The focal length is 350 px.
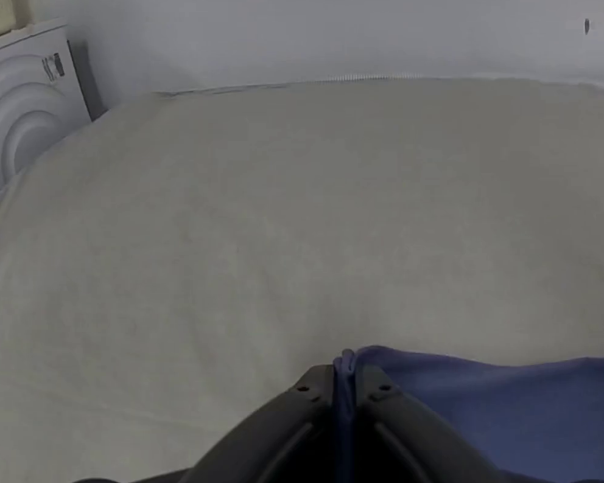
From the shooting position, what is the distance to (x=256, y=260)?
31.7cm

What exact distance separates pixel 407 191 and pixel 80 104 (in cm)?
106.4

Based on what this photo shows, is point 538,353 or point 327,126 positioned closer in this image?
point 538,353

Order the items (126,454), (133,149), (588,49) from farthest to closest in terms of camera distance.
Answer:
(588,49), (133,149), (126,454)

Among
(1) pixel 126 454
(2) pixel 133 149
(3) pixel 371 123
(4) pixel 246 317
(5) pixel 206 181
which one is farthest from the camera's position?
(2) pixel 133 149

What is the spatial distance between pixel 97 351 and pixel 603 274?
1.479 ft

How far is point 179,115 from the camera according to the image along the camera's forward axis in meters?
0.699

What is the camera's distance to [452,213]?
0.329m

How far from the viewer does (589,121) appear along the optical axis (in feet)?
1.567

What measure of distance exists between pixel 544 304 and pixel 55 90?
1.189m

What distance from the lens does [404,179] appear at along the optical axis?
389 mm

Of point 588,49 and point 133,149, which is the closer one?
point 133,149

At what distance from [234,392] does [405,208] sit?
0.785ft

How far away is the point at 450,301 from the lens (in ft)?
0.819

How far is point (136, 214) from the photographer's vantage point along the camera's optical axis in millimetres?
407

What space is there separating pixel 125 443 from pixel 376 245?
0.858 ft

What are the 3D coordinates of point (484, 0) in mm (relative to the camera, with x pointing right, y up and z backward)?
(481, 659, -694)

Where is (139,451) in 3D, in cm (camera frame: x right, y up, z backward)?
(-11.3, -14.2, -19.2)

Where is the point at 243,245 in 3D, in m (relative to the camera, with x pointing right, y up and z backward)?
(-0.057, -0.004, -0.335)

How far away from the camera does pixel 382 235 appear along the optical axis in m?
0.318

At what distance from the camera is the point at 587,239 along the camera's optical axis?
10.47 inches

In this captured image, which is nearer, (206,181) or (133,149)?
(206,181)

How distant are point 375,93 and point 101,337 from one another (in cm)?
64.8
